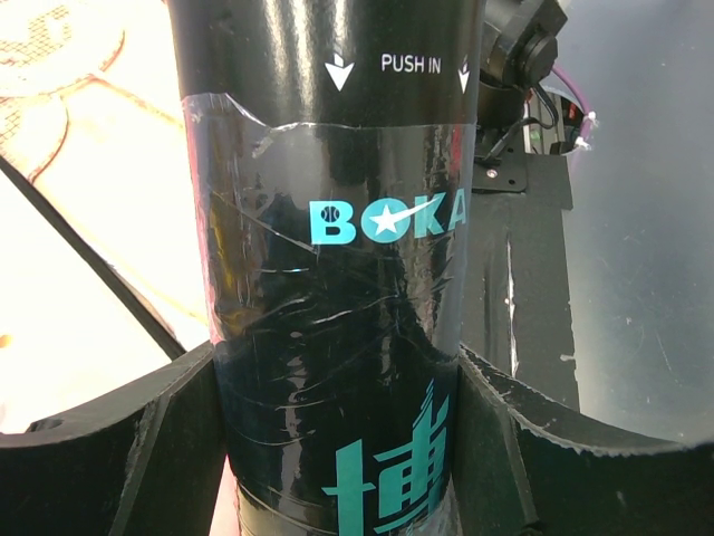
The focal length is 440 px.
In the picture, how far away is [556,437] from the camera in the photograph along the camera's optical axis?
0.068 metres

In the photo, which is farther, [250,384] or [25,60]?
[25,60]

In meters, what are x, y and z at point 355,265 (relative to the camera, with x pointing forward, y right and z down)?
(0.079, -0.002, -0.001)

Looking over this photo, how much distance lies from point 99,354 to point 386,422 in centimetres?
34.1

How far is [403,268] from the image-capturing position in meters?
0.082

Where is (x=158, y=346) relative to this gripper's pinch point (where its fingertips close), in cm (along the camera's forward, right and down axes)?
(20.0, -15.7, 3.6)

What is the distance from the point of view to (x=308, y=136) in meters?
0.072

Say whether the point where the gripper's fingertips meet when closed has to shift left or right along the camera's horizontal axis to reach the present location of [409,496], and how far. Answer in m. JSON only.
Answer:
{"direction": "right", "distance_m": 0.019}

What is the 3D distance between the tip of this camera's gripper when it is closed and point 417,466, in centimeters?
5.8

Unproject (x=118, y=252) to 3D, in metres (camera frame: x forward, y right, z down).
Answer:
(0.411, -0.234, -0.018)

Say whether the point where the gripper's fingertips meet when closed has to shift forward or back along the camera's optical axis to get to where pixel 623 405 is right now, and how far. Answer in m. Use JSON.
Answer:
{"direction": "forward", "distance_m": 0.182}

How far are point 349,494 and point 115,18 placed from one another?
0.683m

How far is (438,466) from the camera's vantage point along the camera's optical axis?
0.344 ft

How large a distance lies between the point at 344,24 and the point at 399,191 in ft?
0.092

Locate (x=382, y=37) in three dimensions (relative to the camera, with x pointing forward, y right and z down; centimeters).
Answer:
(6.9, 0.3, -3.7)

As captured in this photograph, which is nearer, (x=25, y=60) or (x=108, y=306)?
(x=108, y=306)

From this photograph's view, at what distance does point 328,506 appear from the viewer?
0.309 feet

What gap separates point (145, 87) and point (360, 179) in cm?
54.6

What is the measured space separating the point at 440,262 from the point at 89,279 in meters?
0.387

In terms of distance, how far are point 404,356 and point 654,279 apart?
378mm

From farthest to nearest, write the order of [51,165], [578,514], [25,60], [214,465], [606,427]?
[25,60], [51,165], [214,465], [606,427], [578,514]

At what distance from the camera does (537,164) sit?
43.5 centimetres

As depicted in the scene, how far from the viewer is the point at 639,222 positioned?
1.315ft

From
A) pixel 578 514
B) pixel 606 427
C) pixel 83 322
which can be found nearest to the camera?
pixel 578 514

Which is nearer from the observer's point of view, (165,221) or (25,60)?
(165,221)

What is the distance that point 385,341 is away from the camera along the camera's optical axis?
85mm

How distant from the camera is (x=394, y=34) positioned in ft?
0.228
